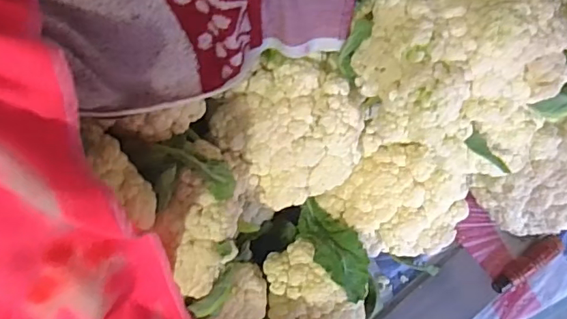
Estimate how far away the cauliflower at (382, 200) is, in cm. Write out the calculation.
Endpoints: (316, 200), (466, 200)
Real size: about 19.2 cm
Apparent size = 466 - 316 = 150 px
Focal length: about 500 px
Distance from the camera = focal length * real size / apparent size = 500 * 19.2 / 150 = 64.0 cm
